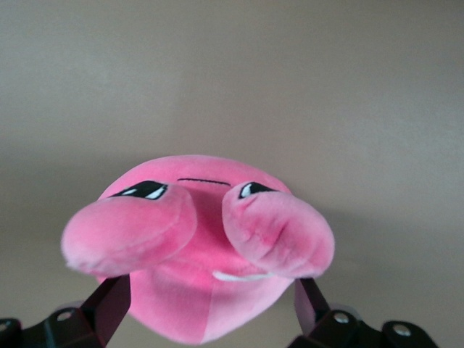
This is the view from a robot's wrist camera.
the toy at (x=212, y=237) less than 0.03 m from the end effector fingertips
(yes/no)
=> No.
